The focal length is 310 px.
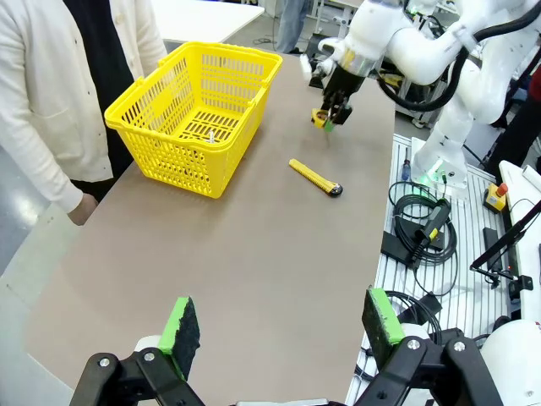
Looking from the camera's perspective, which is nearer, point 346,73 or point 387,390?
point 387,390

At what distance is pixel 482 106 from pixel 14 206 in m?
2.48

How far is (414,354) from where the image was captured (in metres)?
0.10

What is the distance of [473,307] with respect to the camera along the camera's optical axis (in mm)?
681

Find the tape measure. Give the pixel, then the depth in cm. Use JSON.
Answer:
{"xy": [322, 121], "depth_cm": 73.2}

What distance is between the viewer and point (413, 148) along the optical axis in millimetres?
1017

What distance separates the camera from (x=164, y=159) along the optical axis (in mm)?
548

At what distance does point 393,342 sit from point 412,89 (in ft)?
9.07

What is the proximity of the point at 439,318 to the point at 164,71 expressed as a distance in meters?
0.90

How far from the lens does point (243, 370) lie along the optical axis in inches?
17.65

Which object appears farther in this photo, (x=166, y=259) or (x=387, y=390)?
(x=166, y=259)

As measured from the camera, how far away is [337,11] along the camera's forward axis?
2737 millimetres

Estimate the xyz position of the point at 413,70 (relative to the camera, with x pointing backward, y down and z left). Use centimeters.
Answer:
(-51.8, -26.7, -28.6)

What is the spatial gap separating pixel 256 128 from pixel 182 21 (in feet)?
3.01

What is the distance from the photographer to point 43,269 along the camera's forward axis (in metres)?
1.35

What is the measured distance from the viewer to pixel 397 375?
0.286 ft

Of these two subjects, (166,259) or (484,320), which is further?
(484,320)

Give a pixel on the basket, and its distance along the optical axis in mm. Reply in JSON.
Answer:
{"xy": [199, 114], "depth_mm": 793}

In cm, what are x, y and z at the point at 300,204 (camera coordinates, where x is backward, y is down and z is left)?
(-65.5, -0.3, -6.8)
